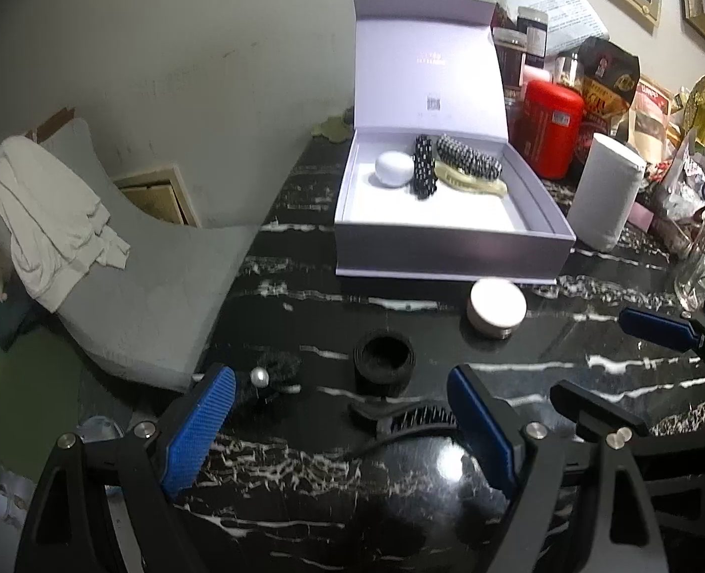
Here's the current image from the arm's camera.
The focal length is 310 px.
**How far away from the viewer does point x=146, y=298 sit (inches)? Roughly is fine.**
approximately 25 inches

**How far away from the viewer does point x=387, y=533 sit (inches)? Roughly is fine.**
approximately 6 inches

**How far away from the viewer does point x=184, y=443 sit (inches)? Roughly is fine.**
approximately 3 inches

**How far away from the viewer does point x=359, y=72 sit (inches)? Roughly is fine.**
approximately 14 inches

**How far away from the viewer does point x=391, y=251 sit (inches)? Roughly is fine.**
approximately 10 inches

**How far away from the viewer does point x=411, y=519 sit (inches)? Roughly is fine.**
approximately 6 inches

